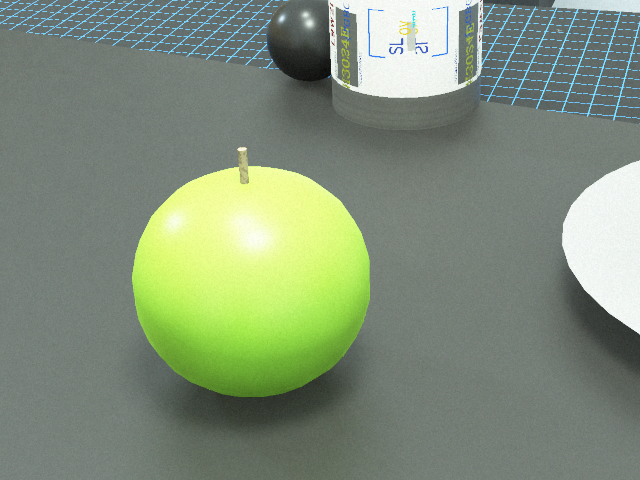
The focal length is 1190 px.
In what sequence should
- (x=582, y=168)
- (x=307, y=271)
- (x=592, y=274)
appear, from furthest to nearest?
(x=582, y=168) → (x=592, y=274) → (x=307, y=271)

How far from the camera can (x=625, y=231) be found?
0.40m

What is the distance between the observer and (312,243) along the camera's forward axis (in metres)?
0.32

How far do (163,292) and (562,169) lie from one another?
0.21m

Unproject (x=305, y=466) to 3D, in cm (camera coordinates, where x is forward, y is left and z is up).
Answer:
(32.1, 0.4, -6.1)

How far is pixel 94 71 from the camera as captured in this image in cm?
58.8

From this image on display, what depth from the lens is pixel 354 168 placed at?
480 millimetres

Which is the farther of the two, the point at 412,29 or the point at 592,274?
the point at 412,29

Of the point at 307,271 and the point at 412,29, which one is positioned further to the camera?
the point at 412,29

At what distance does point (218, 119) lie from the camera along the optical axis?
530 mm

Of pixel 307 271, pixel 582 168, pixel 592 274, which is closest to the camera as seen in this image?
pixel 307 271

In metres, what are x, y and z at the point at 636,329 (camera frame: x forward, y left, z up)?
(0.343, -0.091, -0.026)

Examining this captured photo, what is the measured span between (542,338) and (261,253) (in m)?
0.10

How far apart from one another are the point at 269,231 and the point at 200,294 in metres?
0.03

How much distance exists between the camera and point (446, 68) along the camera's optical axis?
50.1cm

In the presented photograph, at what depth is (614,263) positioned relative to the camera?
0.38 m

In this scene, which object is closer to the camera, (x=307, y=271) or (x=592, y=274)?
(x=307, y=271)

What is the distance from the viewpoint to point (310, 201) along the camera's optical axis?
1.075 feet

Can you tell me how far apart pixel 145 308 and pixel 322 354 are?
0.165ft

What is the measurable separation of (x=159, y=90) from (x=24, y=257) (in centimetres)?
15.9

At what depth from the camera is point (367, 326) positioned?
379 mm

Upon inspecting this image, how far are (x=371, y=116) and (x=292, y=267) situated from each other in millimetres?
210

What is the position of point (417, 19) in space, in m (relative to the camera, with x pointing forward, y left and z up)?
(0.487, -0.040, 0.090)
